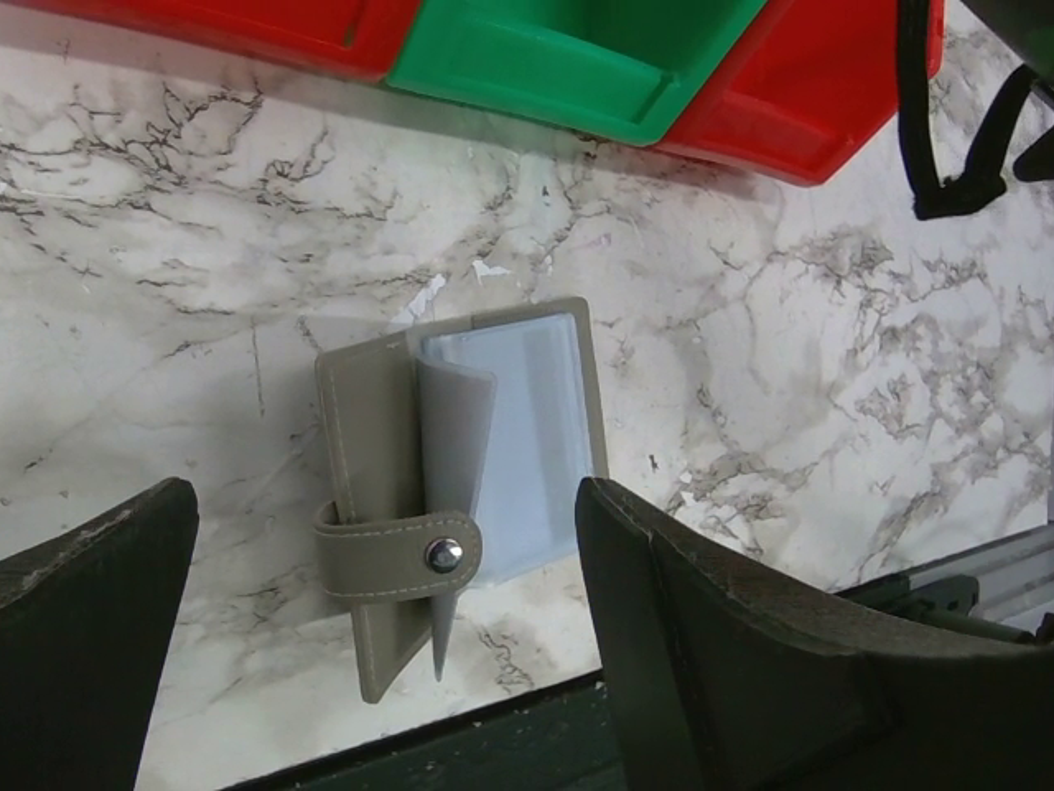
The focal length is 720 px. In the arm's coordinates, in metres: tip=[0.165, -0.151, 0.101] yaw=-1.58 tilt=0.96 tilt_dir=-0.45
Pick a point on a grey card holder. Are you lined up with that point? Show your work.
Grey card holder: at (369, 445)
Going straight down, the gripper lands at: (243, 453)
Offset right in the image: about 0.017 m
Offset up in the image: about 0.006 m
Image right, in the arm's axes = (cos(yaw), sin(yaw)) = (cos(-1.58), sin(-1.58)) = (-0.009, -1.000)
Image up, in the arm's axes = (-sin(yaw), cos(yaw)) = (1.000, -0.009)
Move = offset right * image right + offset up * image up = 0.017 * (-0.009, -1.000) + 0.006 * (1.000, -0.009) = (0.006, -0.017) m
Goal = tip + move = (0.165, -0.151) + (0.006, -0.017) = (0.171, -0.168) m
Distance to move = sqrt(0.006^2 + (-0.017)^2) = 0.018 m
Lined up (within 0.02 m)? 0.018 < 0.02, so yes
